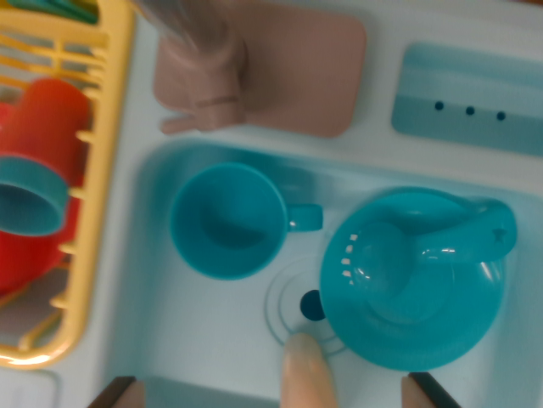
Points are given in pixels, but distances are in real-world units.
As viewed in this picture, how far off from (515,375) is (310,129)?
6.55 inches

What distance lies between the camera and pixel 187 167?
0.275 m

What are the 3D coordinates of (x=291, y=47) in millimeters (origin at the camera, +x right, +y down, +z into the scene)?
(7, -66, 211)

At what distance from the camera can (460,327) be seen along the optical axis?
28.6cm

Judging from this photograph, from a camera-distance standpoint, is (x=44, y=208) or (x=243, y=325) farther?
(x=243, y=325)

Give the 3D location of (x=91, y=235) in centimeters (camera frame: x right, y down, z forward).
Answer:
(-8.0, 1.1, 22.8)

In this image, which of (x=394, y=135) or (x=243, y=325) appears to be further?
(x=243, y=325)

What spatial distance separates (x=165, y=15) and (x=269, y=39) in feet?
0.274

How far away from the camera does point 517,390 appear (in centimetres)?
26.3

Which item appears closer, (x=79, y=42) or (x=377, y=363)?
(x=79, y=42)

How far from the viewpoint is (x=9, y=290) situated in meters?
0.271

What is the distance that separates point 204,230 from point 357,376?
12.2 cm

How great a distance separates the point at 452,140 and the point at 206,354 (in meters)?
0.181

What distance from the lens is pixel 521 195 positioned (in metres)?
0.243

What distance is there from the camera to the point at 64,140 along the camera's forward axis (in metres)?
0.236

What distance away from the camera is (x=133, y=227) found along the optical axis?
0.244 metres

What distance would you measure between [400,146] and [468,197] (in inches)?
3.06

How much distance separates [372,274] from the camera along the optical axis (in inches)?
10.42

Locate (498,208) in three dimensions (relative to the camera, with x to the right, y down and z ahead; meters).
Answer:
(0.118, 0.000, 0.277)

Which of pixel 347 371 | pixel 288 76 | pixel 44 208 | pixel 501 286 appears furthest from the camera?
pixel 347 371

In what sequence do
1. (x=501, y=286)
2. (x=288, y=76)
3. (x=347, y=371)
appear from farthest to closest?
(x=347, y=371) → (x=501, y=286) → (x=288, y=76)

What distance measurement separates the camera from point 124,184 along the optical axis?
0.231 metres

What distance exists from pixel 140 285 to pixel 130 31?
0.124 meters
